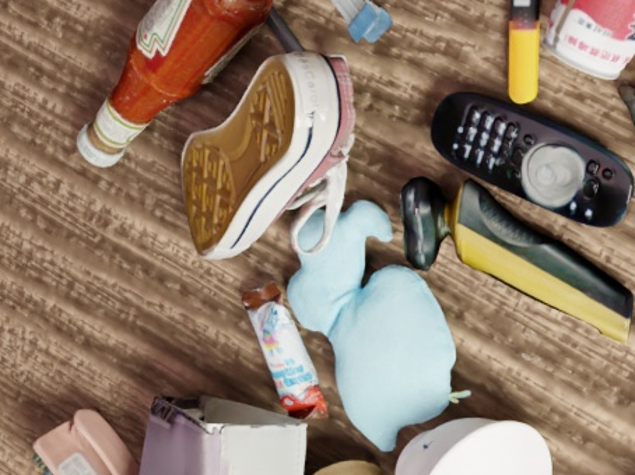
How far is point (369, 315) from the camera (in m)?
0.842
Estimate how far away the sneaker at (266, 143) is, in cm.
83.0
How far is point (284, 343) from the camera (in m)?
0.908
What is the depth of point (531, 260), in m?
0.772
